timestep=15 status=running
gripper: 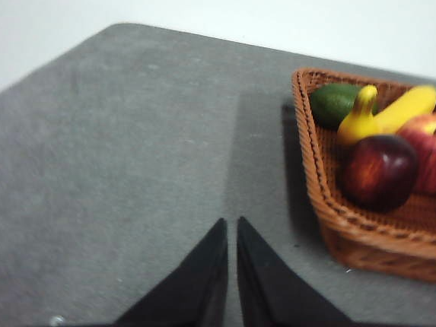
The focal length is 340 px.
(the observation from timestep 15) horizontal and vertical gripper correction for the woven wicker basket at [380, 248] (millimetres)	91 to the right, 66 down
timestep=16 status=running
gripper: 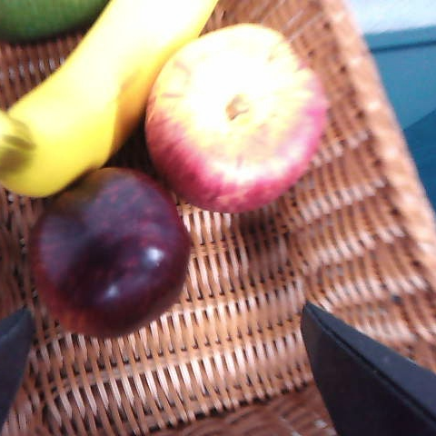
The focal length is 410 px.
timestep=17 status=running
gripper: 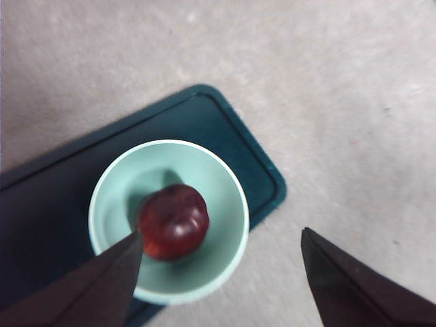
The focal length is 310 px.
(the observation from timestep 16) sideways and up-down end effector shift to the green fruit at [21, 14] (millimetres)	65 to the left, 91 up
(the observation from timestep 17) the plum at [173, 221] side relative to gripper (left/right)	left
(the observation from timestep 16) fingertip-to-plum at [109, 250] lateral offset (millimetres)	20 to the left
